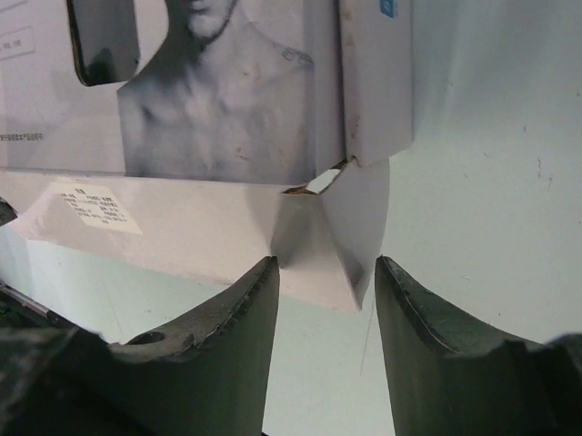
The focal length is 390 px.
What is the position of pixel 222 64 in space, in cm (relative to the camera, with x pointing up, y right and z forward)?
(4.8, -2.1, 12.5)

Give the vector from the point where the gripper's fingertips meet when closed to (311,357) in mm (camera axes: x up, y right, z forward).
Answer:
(-73, 0, 106)

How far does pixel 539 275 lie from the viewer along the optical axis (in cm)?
16.2

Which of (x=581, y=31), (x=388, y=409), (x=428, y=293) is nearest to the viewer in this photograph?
(x=428, y=293)

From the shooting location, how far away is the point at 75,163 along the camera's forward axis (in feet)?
0.602

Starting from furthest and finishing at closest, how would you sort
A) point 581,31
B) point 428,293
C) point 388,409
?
point 388,409
point 581,31
point 428,293

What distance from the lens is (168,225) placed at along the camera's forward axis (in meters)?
0.168

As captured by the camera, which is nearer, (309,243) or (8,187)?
(309,243)

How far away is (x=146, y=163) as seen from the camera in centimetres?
15.4

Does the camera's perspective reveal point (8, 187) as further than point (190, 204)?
Yes

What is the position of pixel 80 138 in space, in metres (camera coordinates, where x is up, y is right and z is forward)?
(0.034, -0.091, 0.178)

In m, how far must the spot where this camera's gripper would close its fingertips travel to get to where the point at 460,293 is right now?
0.081

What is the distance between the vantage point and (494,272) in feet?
0.568

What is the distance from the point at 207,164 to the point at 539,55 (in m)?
0.132

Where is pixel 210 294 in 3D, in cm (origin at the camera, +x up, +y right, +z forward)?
(-5.7, -5.8, 29.5)

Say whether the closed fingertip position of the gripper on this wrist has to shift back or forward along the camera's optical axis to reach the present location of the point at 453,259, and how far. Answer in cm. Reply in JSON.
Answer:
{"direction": "forward", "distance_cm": 3.4}

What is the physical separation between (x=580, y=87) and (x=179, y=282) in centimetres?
28.1

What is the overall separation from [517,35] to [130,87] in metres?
0.150

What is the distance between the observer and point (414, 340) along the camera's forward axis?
0.256ft

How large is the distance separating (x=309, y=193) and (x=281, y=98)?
0.029m

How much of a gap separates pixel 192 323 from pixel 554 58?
0.513 ft

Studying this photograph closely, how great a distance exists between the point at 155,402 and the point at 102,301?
0.379 metres

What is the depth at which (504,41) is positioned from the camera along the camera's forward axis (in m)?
0.147

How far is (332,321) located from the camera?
235mm

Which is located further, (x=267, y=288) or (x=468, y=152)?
(x=468, y=152)

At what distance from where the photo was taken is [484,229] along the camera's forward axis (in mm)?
171

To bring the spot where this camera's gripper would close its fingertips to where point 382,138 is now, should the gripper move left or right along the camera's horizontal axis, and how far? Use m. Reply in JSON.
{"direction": "right", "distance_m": 0.020}
